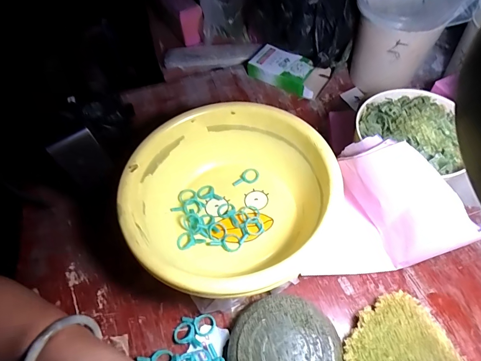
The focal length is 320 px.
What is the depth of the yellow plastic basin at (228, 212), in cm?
37.0
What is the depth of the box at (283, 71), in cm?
52.9
